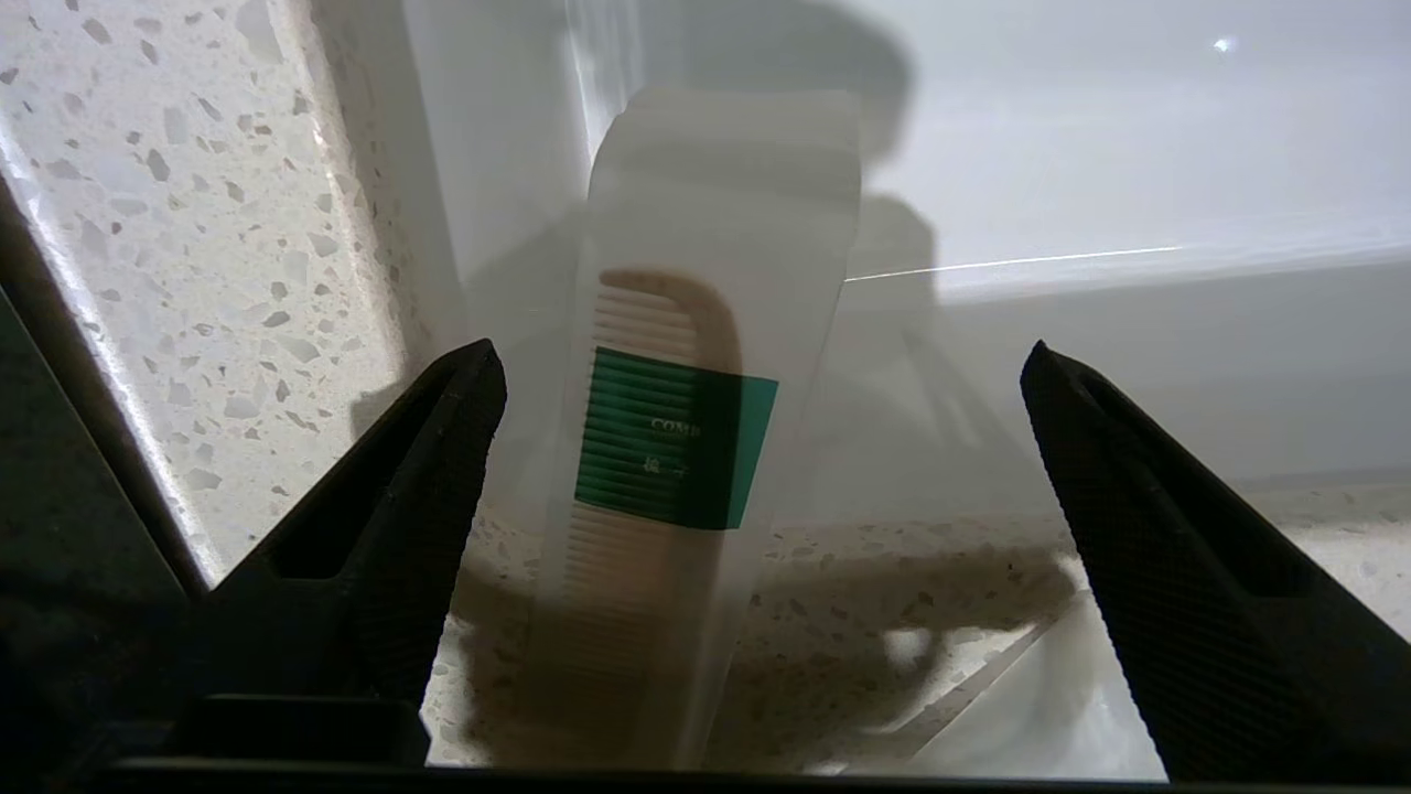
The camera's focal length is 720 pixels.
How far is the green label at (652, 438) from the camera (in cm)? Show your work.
Physical span ≈ 2.8 cm
Endpoints: (586, 426), (757, 459)
Span in the image = √((757 − 586)² + (459 − 426)²) = 174 px
Depth = focal length × physical span / span in the image = 720 × 2.8 / 174 = 11.6 cm
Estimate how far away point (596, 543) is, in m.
0.124
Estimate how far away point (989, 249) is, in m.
0.234
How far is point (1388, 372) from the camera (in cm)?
17.9
